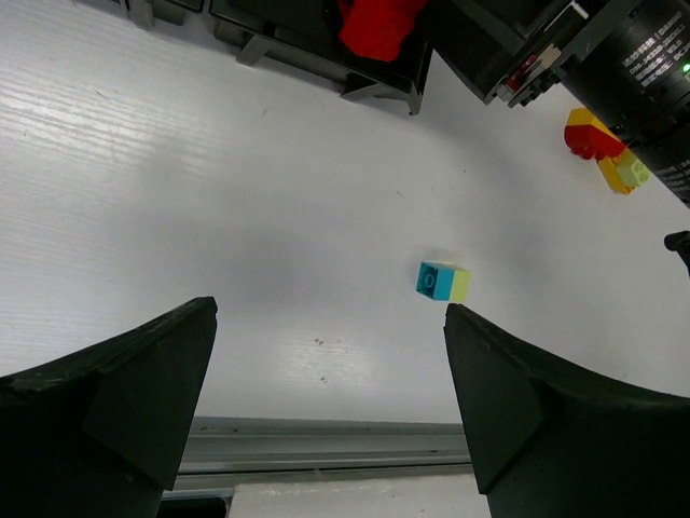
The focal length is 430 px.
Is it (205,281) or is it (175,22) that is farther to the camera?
(205,281)

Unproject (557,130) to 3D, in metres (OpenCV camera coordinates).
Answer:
(0.235, -0.146, 0.463)

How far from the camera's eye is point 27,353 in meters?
0.314

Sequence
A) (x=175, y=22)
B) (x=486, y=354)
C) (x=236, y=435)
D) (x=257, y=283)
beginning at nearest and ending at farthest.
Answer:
(x=486, y=354) → (x=175, y=22) → (x=257, y=283) → (x=236, y=435)

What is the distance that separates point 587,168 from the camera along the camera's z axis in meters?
0.493

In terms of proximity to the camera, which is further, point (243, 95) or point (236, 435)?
point (236, 435)

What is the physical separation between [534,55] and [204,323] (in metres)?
0.195

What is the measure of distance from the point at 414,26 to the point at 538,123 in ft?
0.799

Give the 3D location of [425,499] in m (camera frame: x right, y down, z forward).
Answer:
(0.096, 0.284, 0.505)

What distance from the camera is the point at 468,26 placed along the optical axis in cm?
24.6

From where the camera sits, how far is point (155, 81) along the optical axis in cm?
30.8

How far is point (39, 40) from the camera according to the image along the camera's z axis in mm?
277

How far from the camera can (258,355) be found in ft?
1.269

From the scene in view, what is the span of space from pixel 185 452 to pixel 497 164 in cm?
41.5

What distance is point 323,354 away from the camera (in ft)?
1.356

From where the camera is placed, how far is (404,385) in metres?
0.461

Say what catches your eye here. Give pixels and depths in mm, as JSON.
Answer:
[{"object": "red-and-yellow lego", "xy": [591, 138], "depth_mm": 445}]

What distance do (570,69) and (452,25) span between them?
8.4 centimetres
